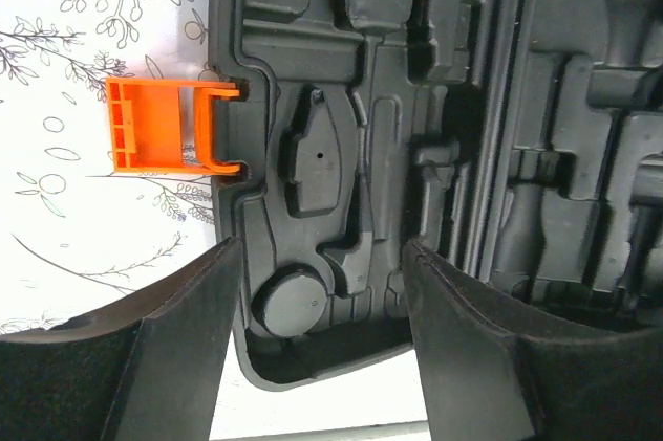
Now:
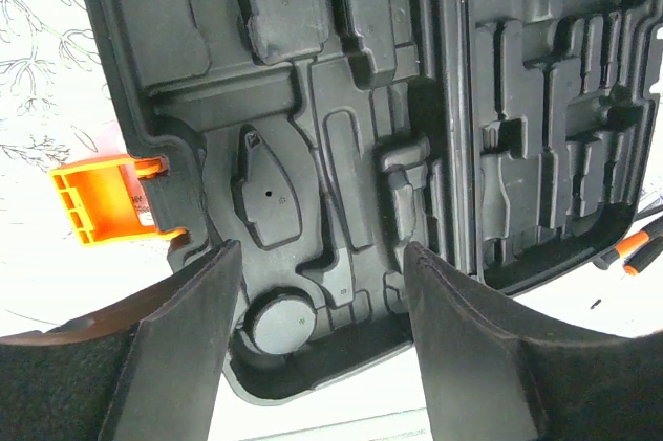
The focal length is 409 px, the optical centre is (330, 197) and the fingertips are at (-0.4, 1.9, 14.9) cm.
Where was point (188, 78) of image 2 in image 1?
[285, 13]
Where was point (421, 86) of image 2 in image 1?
[463, 92]
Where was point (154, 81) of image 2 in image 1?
[257, 3]
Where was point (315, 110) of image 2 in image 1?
[371, 89]
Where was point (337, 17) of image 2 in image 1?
[414, 6]
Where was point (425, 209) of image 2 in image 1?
[443, 211]
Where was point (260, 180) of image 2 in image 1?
[316, 140]
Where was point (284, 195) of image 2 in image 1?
[333, 161]
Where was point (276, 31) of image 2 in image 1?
out of view
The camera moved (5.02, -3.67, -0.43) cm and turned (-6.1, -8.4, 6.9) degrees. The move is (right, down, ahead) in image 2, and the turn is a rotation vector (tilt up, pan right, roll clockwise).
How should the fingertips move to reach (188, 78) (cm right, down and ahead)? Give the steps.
In image 1: (285, 13)
Lens distortion: small
Without the rotation = (285, 13) rotated by (6.1, 8.4, -6.9) degrees = (319, -36)
Shift in x = 319 - 188 = 131 px
Pixels from centre = 319 - 330 = -11 px
Depth = (focal length * move right - pixels from centre * move ahead) / shift = (409 * 5.02 - (-11) * (-0.43)) / 131 = (2053.18 - 4.73) / 131 = 2048.45 / 131 = 15.6 cm
Right of the camera = (x - centre x) * depth / focal length = (188 - 330) * 15.6 / 409 = -5.4 cm
Down from the camera = (y - centre y) * depth / focal length = (78 - 197) * 15.6 / 409 = -4.5 cm
Offset = (right, down, depth) - fingertips = (-5.4, -4.5, 15.6) - (-0.4, 1.9, 14.9) = (-5.0, -6.4, 0.7) cm
Between the fingers? no
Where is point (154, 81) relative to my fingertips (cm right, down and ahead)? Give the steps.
In image 1: (257, 3)
Lens distortion: small
Without the rotation = (257, 3) rotated by (6.1, 8.4, -6.9) degrees = (289, -42)
Shift in x = 289 - 154 = 135 px
Pixels from centre = 289 - 330 = -41 px
Depth = (focal length * move right - pixels from centre * move ahead) / shift = (409 * 5.02 - (-41) * (-0.43)) / 135 = (2053.18 - 17.63) / 135 = 2035.55 / 135 = 15.1 cm
Right of the camera = (x - centre x) * depth / focal length = (154 - 330) * 15.1 / 409 = -6.5 cm
Down from the camera = (y - centre y) * depth / focal length = (81 - 197) * 15.1 / 409 = -4.3 cm
Offset = (right, down, depth) - fingertips = (-6.5, -4.3, 15.1) - (-0.4, 1.9, 14.9) = (-6.1, -6.2, 0.2) cm
Between the fingers? no
